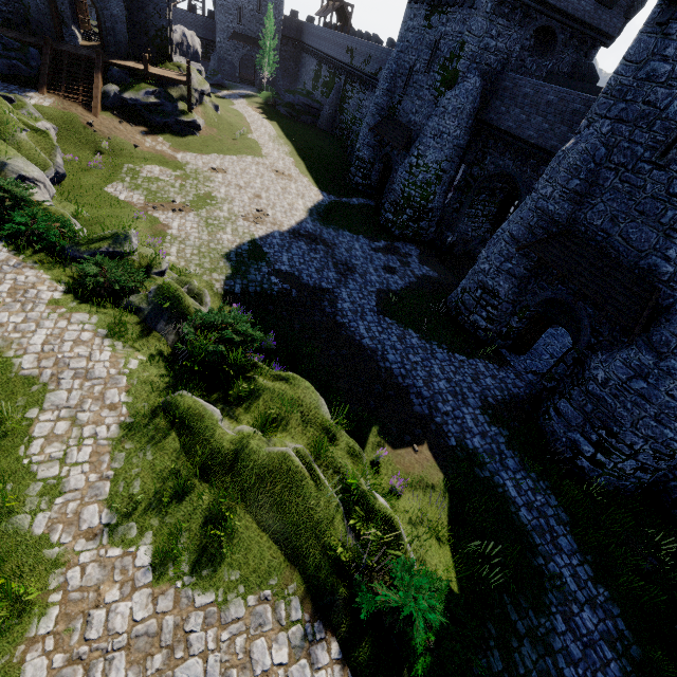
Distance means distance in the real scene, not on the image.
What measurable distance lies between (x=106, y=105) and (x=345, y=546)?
32.4 m

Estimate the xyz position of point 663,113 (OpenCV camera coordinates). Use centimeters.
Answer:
(1119, -773, 1164)

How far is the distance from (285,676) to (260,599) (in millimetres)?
1156

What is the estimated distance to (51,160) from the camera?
18000mm

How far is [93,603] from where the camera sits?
18.0 ft

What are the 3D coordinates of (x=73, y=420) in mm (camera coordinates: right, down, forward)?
(-5859, 1813, 7484)

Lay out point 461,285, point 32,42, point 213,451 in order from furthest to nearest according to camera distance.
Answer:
1. point 32,42
2. point 461,285
3. point 213,451

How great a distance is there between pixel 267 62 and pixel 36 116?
4335 centimetres

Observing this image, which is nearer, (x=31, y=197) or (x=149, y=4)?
(x=31, y=197)

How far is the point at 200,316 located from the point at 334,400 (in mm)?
5638

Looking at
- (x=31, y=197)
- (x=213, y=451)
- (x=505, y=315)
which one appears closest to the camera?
(x=213, y=451)

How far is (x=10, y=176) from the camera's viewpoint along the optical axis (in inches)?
489

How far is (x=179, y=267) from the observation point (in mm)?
15531

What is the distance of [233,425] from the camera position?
8.53 metres

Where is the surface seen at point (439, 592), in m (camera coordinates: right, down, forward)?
(2.24, 5.63, 7.50)

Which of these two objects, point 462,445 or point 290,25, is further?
point 290,25

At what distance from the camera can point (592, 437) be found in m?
13.0

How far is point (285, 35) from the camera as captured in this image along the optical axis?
188 ft

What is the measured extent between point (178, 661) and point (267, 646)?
139cm

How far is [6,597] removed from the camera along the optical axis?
204 inches

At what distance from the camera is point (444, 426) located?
13266 mm

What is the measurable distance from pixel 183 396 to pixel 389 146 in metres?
27.2

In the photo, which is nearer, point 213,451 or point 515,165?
point 213,451
